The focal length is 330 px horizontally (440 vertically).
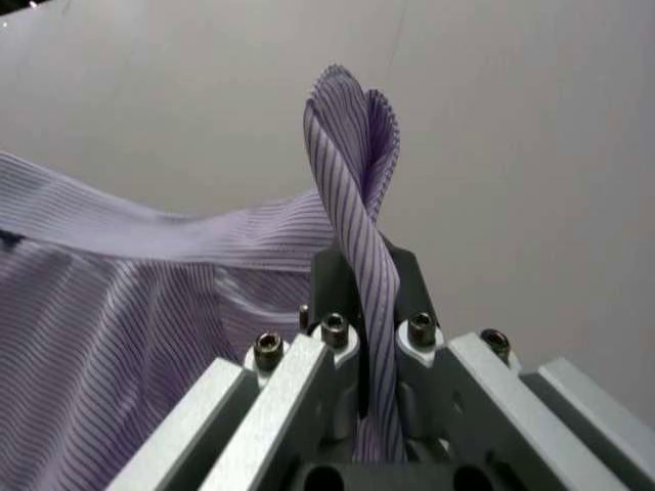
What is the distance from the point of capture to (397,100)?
698 mm

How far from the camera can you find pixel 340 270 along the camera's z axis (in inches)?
4.57

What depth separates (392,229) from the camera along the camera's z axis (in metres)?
0.622
